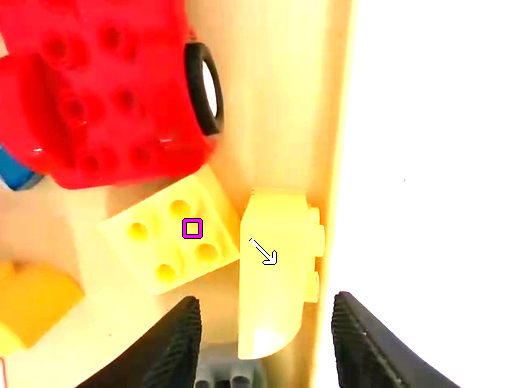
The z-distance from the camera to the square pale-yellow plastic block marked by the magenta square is one hundred four millimetres.
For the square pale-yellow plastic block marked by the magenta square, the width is forty-two millimetres.
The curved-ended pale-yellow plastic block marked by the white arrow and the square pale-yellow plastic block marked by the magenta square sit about thirty millimetres from each other.
